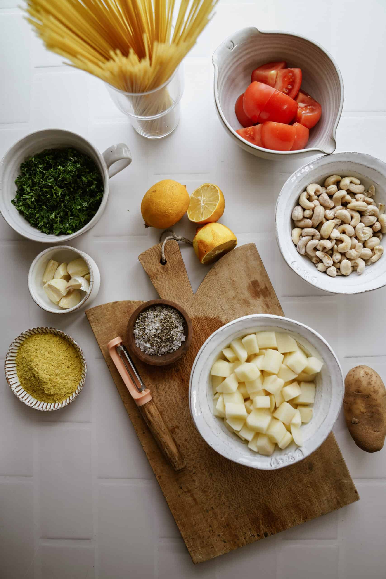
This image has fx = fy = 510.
Distance between the white bowl of diced potato at (265, 391) and the clear glass tumbler at (152, 106) please
Answer in meters. Answer: Approximately 0.323 m.
Give me the depth of the clear glass tumbler. Answer in meters. Answer: Approximately 0.536 m.
What's the depth to the white bowl of diced potato at (265, 391), in meters? Answer: Approximately 0.551 m.
Check whether the distance from the camera to the vegetable peeler is below 1.4 m. Answer: Yes.
Depth estimate for the point at (14, 5), please. Answer in meters. Answer: Approximately 0.640 m.
Say how far the point at (256, 59) is from the vegetable peeler at (145, 403). Answer in meters. Answer: Approximately 0.413 m.
What's the camera's distance to the white ceramic bowl with tomatoes at (277, 93), in meters? Answer: Approximately 0.565 m.
